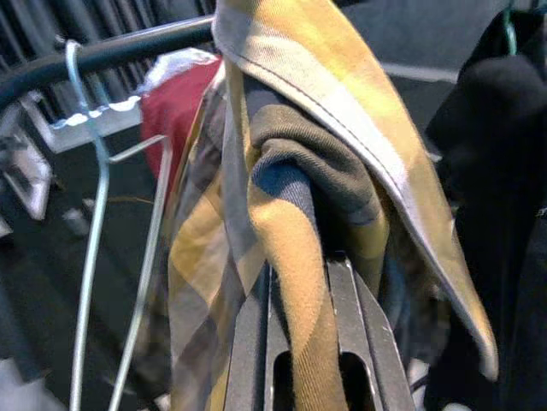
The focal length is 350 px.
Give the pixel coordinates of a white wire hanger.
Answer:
(97, 214)

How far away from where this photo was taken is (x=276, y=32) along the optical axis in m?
0.10

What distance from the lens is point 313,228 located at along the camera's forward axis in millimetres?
76

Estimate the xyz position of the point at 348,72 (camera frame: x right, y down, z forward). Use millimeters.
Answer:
(21, -38, 99)

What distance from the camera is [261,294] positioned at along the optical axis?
0.253 ft

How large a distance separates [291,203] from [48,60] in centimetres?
22.8

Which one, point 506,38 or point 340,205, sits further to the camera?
point 506,38

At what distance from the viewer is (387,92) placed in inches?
4.23

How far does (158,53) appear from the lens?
0.790 ft

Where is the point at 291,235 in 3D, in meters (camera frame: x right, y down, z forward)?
(0.003, 0.006, 0.073)

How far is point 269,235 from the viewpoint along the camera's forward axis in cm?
7.4

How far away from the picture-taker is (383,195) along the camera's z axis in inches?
4.00

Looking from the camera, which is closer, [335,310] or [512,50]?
[335,310]

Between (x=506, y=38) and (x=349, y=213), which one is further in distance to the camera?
(x=506, y=38)

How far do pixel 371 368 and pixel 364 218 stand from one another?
3.8cm

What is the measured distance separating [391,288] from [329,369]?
61 millimetres

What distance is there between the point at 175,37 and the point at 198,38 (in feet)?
0.05

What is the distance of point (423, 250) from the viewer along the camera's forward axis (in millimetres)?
111
